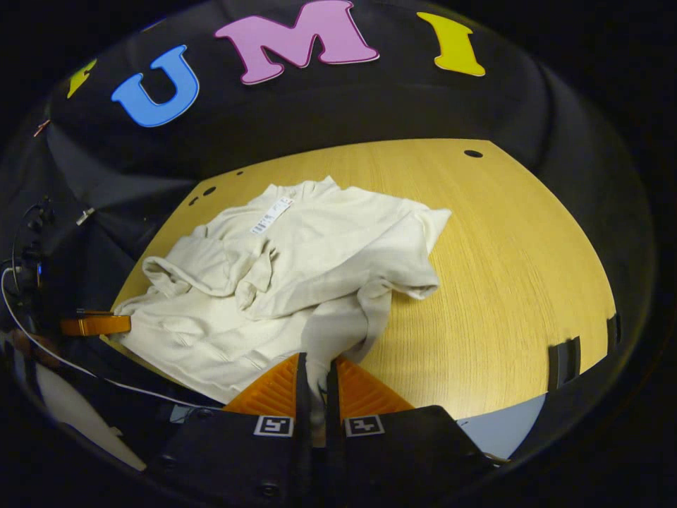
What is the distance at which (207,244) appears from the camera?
411 millimetres

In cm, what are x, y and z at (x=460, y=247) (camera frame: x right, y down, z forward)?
(19.3, -1.3, 32.0)

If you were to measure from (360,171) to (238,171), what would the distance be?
447 millimetres

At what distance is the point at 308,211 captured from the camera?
44.7 centimetres

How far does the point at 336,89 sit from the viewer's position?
44.1 cm

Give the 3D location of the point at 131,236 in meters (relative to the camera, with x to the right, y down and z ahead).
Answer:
(-0.868, -0.093, 0.653)

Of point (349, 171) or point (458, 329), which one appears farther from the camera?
point (349, 171)

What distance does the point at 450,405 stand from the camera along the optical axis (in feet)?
0.572

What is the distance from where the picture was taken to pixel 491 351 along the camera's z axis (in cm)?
20.4

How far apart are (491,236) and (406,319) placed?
22.4cm

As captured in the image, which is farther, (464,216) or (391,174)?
(391,174)

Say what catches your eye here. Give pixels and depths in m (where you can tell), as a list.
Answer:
- sweatshirt (298, 274): 0.335 m
- cable (74, 366)

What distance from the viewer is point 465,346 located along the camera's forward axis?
220 millimetres

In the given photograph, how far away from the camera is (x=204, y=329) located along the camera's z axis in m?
0.276

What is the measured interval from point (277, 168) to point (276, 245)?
38.7cm

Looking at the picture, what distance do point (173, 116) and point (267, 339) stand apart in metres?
0.646

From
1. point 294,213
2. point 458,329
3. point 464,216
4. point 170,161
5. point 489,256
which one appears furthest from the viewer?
point 170,161

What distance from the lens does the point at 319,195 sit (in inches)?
18.40
